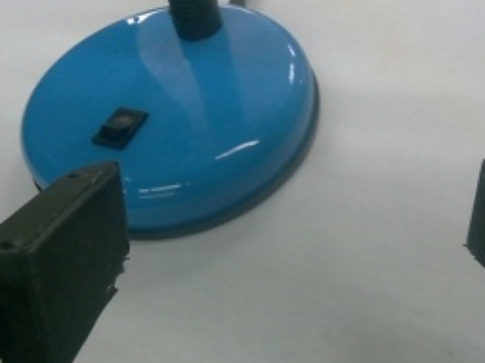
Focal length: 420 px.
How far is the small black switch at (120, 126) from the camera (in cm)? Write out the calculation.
Actual size ≈ 2.1 cm
Edges: (105, 146), (135, 109)
Apparent size = √((135 - 105)² + (146 - 109)²) = 48 px
Depth = focal length × actual size / apparent size = 420 × 2.1 / 48 = 18.4 cm
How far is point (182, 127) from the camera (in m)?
0.171
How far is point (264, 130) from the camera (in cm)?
16.8
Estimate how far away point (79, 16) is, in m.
0.284
